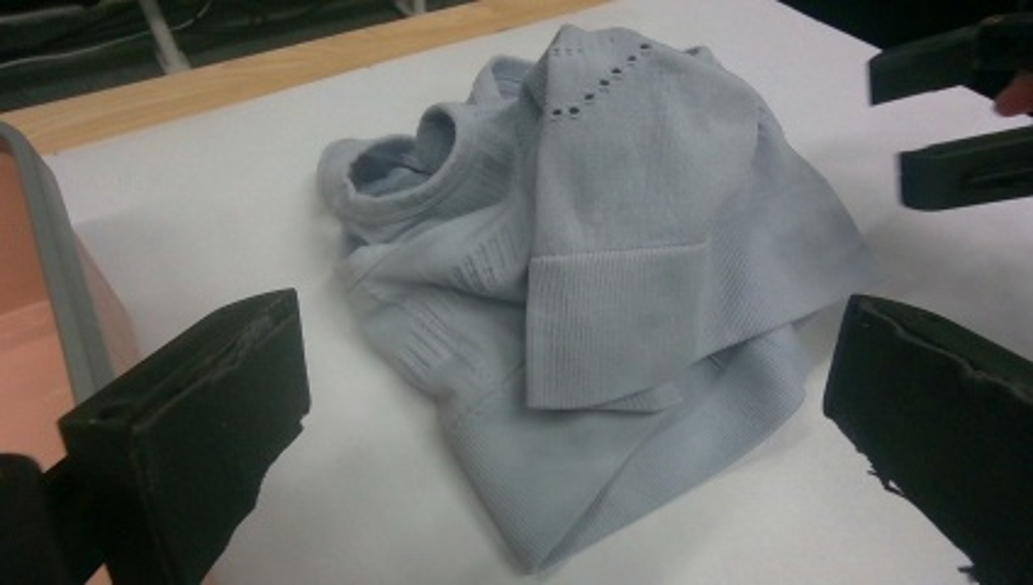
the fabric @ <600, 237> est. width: 20 centimeters
